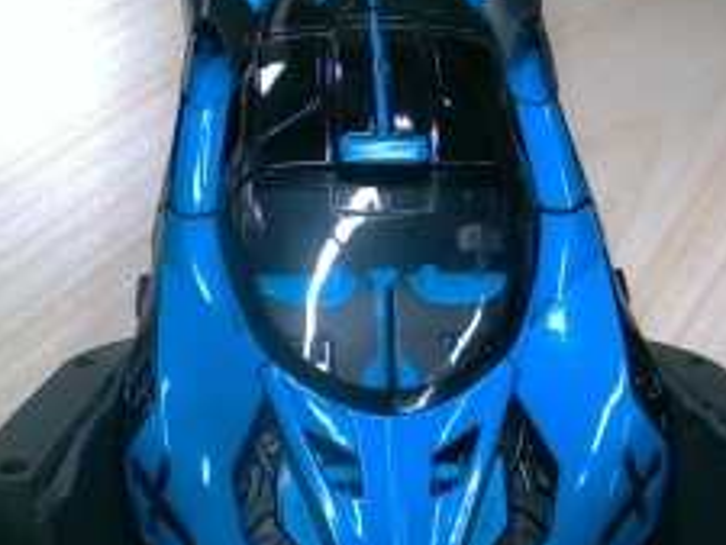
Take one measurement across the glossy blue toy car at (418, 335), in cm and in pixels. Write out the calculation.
Real size ≈ 5.9 cm
Endpoints: (140, 335), (637, 335)
Apparent size = 637 - 140 = 497 px
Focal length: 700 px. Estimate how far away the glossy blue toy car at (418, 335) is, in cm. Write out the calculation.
Distance = focal length * real size / apparent size = 700 * 5.9 / 497 = 8.3 cm
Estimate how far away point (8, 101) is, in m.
0.147
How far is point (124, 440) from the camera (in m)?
0.080
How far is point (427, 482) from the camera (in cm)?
7.6
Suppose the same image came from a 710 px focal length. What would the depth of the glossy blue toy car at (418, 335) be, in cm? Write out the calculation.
Distance = focal length * real size / apparent size = 710 * 5.9 / 497 = 8.4 cm
